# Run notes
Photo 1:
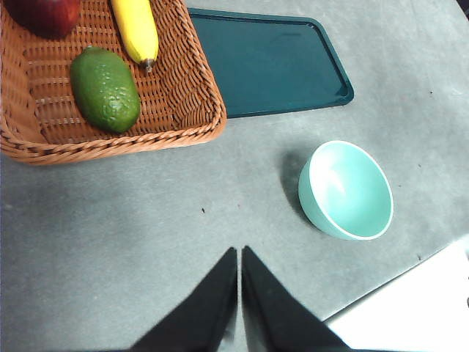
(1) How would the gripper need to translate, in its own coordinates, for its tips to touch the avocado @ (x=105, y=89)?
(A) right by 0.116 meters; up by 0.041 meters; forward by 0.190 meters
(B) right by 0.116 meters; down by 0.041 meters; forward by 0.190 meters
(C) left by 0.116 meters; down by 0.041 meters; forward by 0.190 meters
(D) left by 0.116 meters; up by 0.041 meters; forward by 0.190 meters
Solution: (D)
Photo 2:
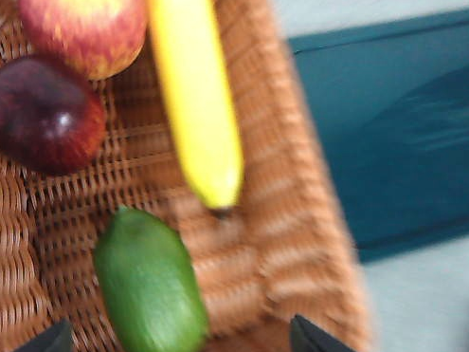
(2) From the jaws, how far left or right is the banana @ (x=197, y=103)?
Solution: Right by 0.008 meters.
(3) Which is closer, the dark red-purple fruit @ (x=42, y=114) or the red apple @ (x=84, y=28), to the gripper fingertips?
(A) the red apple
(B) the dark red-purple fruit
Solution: (B)
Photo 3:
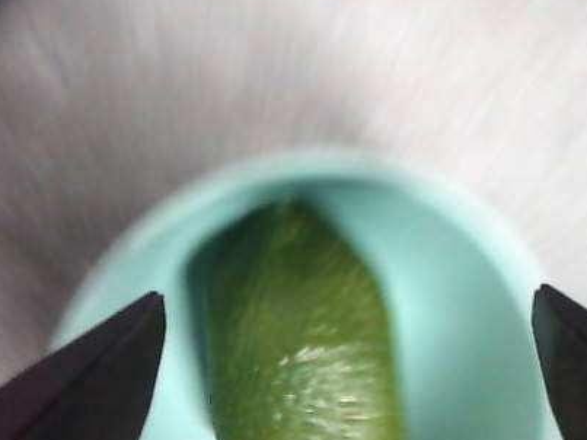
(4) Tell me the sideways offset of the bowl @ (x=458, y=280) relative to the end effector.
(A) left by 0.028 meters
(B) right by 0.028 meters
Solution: (B)
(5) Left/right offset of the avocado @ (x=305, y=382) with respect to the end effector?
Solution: Left by 0.012 meters.
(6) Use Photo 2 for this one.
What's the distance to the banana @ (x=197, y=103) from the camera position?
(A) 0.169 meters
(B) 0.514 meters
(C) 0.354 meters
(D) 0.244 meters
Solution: (D)
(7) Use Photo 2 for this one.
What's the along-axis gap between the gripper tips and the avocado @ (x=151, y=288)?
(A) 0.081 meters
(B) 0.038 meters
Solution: (A)
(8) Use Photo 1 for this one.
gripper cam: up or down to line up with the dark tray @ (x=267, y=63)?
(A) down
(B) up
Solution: (B)
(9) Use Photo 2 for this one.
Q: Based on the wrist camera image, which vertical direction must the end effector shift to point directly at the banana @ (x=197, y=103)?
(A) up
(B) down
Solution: (A)
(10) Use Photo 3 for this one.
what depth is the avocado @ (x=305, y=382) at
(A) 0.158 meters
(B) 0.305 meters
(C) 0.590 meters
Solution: (A)
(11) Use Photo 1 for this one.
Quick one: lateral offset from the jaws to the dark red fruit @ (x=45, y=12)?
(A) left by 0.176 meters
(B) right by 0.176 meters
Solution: (A)
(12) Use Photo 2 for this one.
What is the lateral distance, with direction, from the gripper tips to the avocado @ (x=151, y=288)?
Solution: Left by 0.016 meters.
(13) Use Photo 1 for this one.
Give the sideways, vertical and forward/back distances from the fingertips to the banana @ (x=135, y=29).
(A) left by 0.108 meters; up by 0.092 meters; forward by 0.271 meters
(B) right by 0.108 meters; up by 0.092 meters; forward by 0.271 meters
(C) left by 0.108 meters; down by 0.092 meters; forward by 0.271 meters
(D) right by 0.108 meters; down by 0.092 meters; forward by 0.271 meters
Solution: (A)
